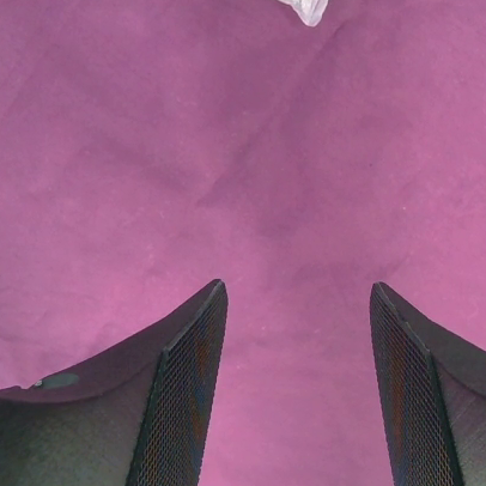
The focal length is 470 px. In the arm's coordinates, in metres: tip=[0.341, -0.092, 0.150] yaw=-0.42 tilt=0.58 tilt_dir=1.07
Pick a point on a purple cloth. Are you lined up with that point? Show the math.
Purple cloth: pixel (134, 129)
Going straight down, the gripper lands at: (287, 201)
Error right in the picture ≈ -0.085 m
Error up in the picture ≈ 0.042 m
Picture right, in the arm's axes = (cos(yaw), sin(yaw)) = (cos(-0.42), sin(-0.42)) = (0.913, -0.408)
Picture up, in the arm's axes = (-sin(yaw), cos(yaw)) = (0.408, 0.913)
Move = error right * picture right + error up * picture up = -0.085 * (0.913, -0.408) + 0.042 * (0.408, 0.913) = (-0.060, 0.073) m
Target = tip + move = (0.341, -0.092) + (-0.060, 0.073) = (0.281, -0.019) m
Distance to move = sqrt((-0.060)^2 + 0.073^2) = 0.094 m
Lined up (within 0.02 m)? 0.094 >= 0.02, so no
